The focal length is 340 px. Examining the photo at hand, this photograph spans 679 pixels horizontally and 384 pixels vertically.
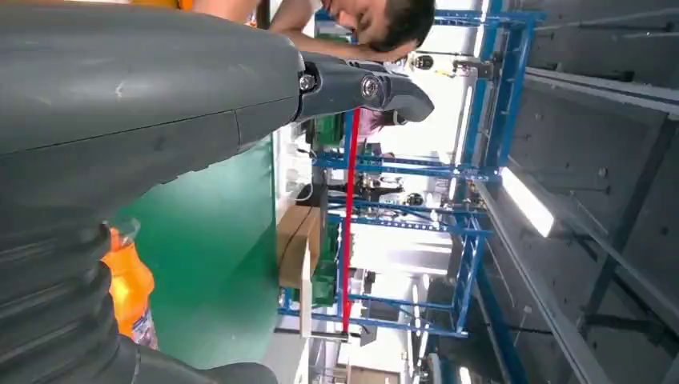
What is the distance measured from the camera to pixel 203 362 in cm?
71.7
